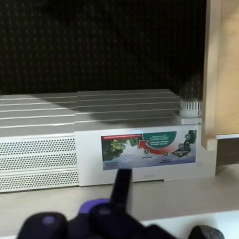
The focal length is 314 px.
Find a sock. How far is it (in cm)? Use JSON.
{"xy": [206, 237], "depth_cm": 53.5}
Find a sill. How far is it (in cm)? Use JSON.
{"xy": [128, 111], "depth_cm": 78.5}
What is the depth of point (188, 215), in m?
0.541
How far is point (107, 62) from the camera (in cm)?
115.3
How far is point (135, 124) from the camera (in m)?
0.669
